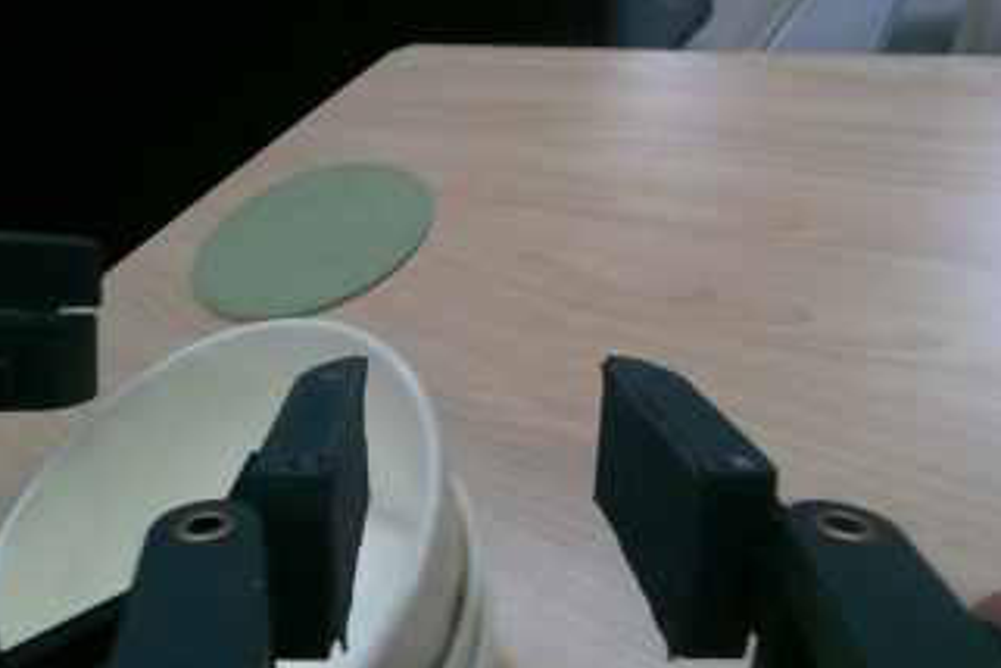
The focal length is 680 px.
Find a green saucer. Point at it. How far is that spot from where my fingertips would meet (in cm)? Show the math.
Where the fingertips would meet: pixel (482, 410), depth ≈ 11.2 cm
Green saucer: pixel (325, 232), depth ≈ 42.8 cm
Ahead = object depth - fingertip depth = 42.8 - 11.2 = 31.6 cm
Right of the fingertips ≈ -7.4 cm
Down from the fingertips ≈ -9.4 cm
Distance = sqrt(ahead^2 + right^2 + down^2) = sqrt(31.6^2 + (-7.4)^2 + (-9.4)^2) = 33.8 cm
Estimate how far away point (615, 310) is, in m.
0.324
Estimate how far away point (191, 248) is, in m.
0.464
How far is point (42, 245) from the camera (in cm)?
21.3
